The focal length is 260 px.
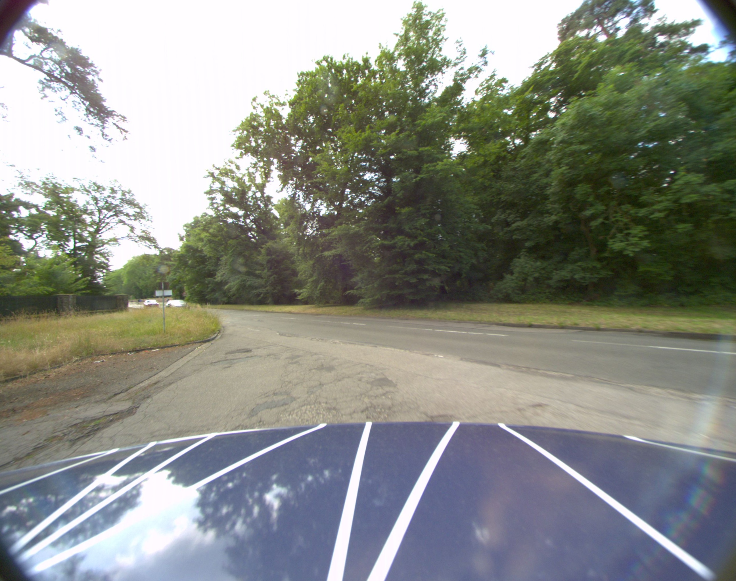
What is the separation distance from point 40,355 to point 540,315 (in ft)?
60.7

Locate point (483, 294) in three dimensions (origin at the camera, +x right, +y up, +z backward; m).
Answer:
(9.47, -0.08, -21.37)

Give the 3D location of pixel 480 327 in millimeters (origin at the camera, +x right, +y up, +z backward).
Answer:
(5028, -1542, -11731)

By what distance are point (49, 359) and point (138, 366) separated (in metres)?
2.01

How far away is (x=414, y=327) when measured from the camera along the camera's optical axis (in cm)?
1227

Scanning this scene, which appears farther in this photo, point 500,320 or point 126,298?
point 126,298

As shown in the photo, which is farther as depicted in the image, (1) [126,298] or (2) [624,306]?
(1) [126,298]

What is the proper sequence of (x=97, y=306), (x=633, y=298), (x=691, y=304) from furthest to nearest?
(x=97, y=306) → (x=633, y=298) → (x=691, y=304)

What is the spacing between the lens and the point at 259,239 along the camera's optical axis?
37.3 meters

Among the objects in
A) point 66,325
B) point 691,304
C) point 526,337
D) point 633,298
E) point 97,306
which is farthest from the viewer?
point 97,306

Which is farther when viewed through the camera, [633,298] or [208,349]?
[633,298]

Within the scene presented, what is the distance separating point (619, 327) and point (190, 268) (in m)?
51.7

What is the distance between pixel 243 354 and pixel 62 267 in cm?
3033

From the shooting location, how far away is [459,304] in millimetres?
20405

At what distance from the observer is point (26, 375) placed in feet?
18.4

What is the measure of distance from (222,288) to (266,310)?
2062cm

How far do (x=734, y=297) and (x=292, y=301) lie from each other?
38671mm

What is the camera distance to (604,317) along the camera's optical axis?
1169 centimetres

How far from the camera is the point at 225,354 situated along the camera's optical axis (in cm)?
815

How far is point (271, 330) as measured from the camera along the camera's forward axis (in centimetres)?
1255

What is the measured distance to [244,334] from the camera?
1169cm

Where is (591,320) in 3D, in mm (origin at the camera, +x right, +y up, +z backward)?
(9358, -1144, -10886)

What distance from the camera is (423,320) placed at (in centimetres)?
1404
